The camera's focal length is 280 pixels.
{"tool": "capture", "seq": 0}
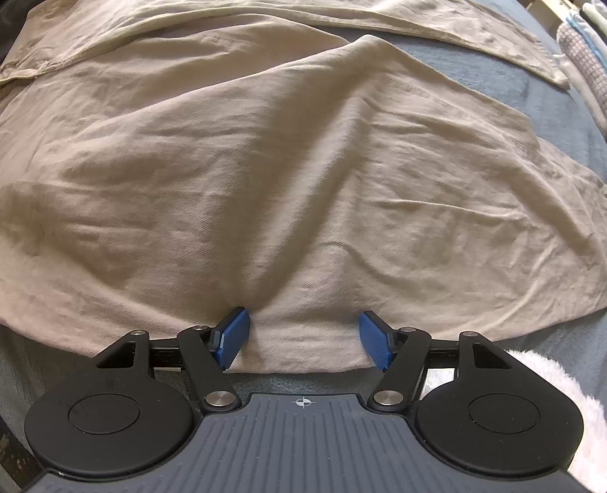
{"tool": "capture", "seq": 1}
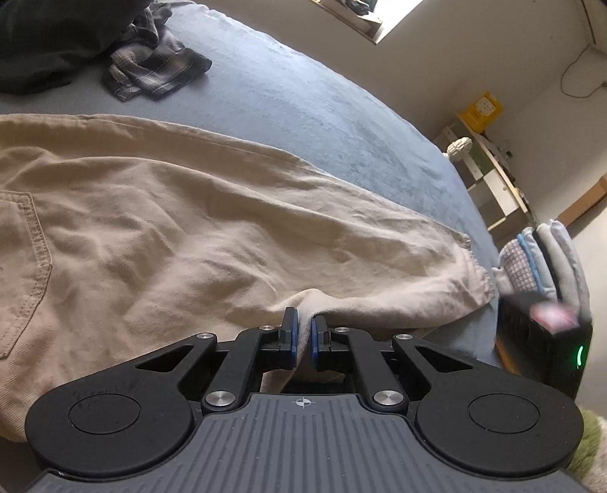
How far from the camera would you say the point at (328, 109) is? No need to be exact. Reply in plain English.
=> In this image, the depth of the point at (328, 109) is roughly 483 mm.
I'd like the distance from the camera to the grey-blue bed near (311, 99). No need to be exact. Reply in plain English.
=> The grey-blue bed near (311, 99) has a depth from the camera of 467 mm.
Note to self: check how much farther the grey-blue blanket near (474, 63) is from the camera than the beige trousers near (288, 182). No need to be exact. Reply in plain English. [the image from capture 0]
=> The depth gap between the beige trousers near (288, 182) and the farther grey-blue blanket near (474, 63) is 60 mm.
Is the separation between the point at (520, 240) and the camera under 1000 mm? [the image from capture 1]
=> Yes
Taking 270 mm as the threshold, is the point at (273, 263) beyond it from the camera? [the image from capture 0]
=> No
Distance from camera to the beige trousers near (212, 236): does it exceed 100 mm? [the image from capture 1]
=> Yes
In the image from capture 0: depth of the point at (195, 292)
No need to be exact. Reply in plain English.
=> The point at (195, 292) appears at a camera distance of 146 mm.
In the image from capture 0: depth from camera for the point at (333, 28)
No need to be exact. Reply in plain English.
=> Seen from the camera, the point at (333, 28) lies at a depth of 195 mm.
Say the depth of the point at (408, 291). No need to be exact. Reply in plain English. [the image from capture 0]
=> The range from the camera to the point at (408, 291) is 163 mm.
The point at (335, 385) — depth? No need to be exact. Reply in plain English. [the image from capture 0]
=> The distance from the camera to the point at (335, 385) comes out to 148 mm.
